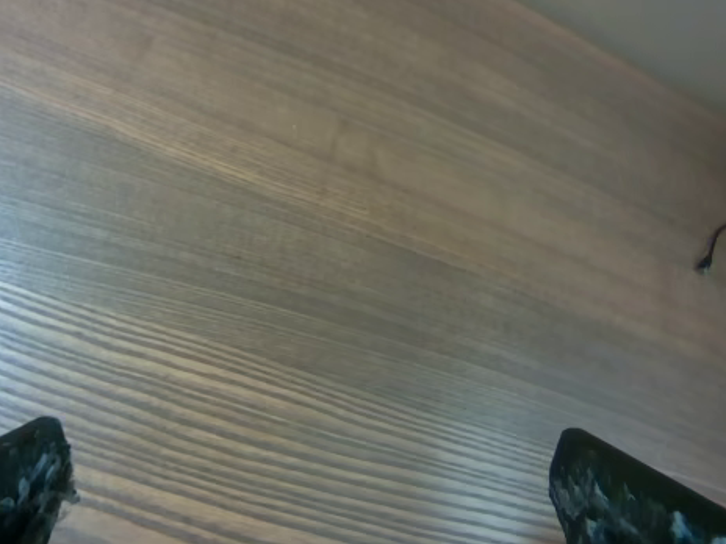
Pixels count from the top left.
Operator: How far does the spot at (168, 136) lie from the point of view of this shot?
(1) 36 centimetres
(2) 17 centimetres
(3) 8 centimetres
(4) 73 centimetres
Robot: (1)
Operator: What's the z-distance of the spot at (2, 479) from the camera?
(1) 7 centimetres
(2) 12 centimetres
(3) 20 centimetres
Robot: (1)
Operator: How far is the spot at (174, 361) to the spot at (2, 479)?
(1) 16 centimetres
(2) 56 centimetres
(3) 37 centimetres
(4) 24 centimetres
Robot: (4)
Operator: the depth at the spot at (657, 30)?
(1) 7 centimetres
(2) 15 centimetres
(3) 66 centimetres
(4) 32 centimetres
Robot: (3)
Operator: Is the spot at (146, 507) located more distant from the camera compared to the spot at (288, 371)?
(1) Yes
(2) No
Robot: (2)
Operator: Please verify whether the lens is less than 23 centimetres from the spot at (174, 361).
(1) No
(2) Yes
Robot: (1)
